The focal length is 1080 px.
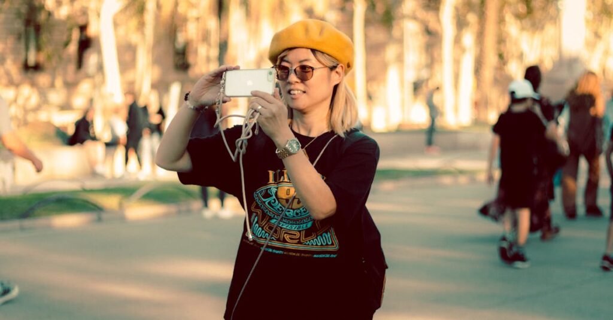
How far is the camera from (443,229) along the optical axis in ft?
42.3

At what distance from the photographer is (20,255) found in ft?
35.4

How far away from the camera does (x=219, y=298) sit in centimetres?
830

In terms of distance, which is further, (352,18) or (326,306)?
(352,18)

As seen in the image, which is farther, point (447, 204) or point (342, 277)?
point (447, 204)

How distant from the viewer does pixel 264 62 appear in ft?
128

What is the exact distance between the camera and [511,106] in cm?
1027

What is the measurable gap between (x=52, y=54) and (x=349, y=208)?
37336 millimetres

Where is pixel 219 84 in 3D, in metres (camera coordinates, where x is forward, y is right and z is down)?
(3.64, -0.29, -0.25)

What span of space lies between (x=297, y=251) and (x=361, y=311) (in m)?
0.30

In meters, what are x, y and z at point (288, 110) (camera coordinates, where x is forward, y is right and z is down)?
(3.80, -0.06, -0.17)

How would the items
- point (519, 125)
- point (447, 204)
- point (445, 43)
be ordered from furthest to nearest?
point (445, 43)
point (447, 204)
point (519, 125)

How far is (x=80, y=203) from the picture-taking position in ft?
48.4

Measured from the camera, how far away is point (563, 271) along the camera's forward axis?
9.59m

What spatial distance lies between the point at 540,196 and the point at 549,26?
5619cm

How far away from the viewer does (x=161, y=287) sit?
883 cm

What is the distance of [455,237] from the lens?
12188 millimetres

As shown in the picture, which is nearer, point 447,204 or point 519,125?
point 519,125

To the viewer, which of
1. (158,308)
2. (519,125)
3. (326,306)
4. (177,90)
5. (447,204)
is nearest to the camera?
(326,306)

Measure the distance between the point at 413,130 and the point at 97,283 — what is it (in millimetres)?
24584

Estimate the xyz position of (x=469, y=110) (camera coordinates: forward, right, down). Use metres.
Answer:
(43.25, 6.52, -1.99)

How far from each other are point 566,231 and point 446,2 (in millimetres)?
25606

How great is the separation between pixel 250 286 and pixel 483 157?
26.0 meters
